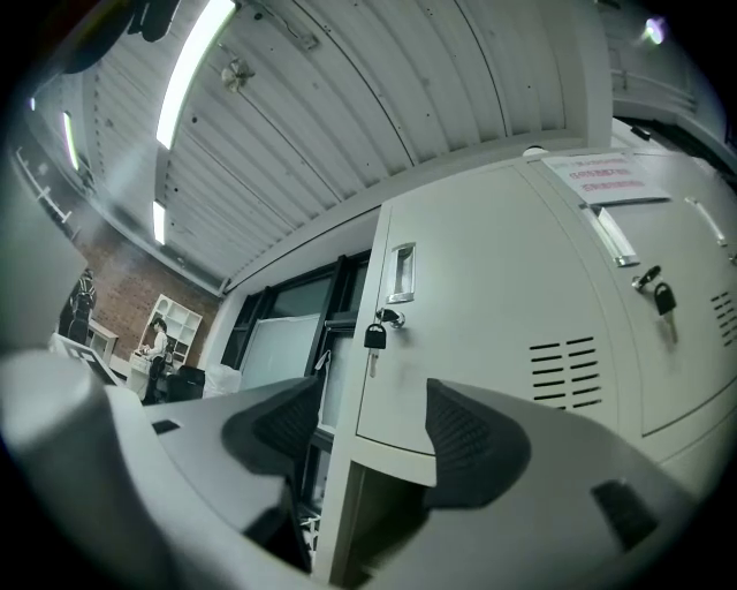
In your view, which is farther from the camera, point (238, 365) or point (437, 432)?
point (238, 365)

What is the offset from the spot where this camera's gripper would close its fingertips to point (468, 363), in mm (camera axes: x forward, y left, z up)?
(41, -99, -13)

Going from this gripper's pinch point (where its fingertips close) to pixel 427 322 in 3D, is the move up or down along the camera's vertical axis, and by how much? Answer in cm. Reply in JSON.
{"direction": "up", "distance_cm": 2.2}

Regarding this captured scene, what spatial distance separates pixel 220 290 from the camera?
3.284 metres

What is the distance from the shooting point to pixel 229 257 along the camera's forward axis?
2589mm

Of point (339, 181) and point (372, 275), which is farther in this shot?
point (339, 181)

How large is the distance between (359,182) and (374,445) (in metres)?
1.641

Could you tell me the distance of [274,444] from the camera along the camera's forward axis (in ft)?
0.160

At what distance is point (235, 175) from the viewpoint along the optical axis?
1.261m

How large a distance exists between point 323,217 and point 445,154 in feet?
4.076

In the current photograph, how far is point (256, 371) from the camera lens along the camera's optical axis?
5.844 feet

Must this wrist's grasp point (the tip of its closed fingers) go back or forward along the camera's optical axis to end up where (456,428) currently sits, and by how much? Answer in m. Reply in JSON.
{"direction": "back", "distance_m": 0.044}

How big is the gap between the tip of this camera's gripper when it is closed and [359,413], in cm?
11.4

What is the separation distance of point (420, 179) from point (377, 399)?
1.326 meters

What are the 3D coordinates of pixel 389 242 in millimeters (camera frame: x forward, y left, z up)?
(301, -31, 93)

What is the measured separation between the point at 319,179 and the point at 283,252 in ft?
3.344

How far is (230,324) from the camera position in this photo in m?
2.763

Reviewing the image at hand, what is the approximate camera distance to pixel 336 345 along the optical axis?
131.2cm

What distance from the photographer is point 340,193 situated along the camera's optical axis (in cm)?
144.7

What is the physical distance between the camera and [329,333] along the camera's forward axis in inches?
52.41

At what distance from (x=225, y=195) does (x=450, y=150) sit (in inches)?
90.16

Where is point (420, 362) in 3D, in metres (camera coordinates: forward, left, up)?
(0.175, -0.052, -0.072)

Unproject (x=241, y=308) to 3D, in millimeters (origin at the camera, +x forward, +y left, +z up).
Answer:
(2990, 2615, -270)

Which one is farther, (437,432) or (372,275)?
(372,275)

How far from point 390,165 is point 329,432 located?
1970 millimetres

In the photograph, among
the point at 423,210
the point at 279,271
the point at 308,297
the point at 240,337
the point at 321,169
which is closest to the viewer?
the point at 423,210

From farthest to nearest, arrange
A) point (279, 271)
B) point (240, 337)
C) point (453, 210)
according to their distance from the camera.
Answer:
1. point (240, 337)
2. point (279, 271)
3. point (453, 210)
